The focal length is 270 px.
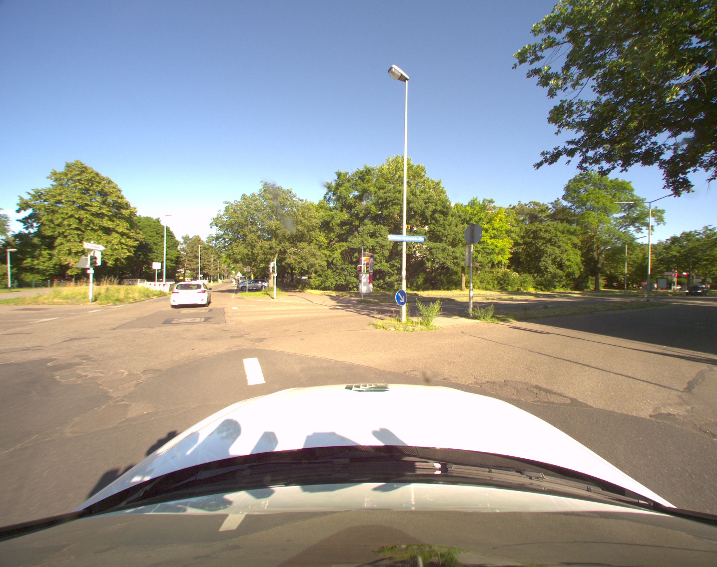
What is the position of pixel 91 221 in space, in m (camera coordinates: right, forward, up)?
(-39.91, 39.30, 8.69)

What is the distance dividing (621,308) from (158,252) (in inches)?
2761

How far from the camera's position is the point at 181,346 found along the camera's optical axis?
6.07 metres

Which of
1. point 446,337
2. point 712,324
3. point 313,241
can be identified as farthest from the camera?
point 313,241

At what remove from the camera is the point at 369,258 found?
86.8 ft

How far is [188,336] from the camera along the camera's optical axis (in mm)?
7256

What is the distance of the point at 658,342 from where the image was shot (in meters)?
7.88

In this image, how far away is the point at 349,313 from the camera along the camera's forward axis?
12.9 meters

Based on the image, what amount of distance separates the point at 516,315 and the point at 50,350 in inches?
596

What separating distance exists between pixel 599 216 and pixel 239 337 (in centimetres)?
6232

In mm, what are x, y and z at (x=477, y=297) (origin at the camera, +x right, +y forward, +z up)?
(12058, 28376, -1583)

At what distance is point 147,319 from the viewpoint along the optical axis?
960 centimetres

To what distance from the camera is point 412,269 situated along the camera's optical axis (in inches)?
1582

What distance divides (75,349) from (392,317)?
28.3 ft

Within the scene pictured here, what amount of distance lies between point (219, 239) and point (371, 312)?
2077 centimetres

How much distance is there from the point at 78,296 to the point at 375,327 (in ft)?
62.8

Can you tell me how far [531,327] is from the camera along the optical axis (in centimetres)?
973

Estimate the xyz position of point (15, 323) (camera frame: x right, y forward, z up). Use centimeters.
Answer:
(-1128, 870, -132)

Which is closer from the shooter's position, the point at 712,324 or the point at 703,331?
the point at 703,331

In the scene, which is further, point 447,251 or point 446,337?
point 447,251

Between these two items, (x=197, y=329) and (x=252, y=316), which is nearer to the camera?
(x=197, y=329)

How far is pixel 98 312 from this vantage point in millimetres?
12130

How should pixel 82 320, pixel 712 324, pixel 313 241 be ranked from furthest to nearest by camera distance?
pixel 313 241
pixel 712 324
pixel 82 320
